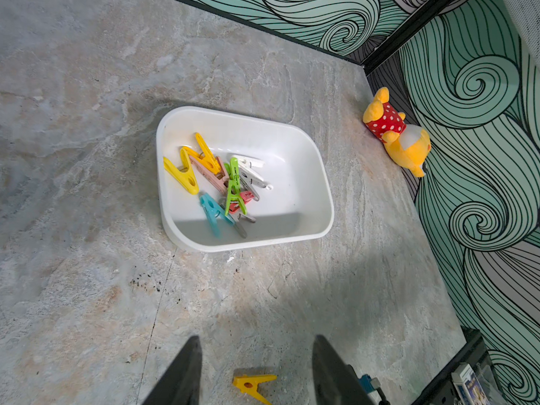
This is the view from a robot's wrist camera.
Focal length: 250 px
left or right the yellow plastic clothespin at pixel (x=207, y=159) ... left
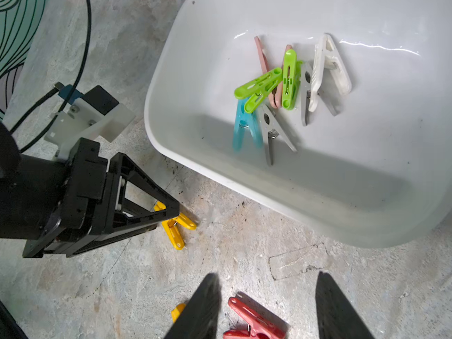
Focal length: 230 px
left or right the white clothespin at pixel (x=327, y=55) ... right
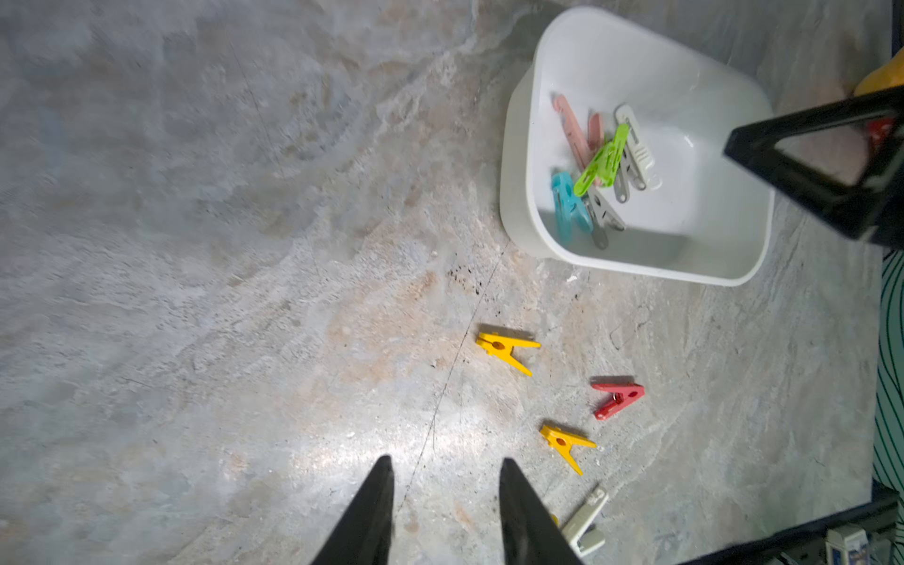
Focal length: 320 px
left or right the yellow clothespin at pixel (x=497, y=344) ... right
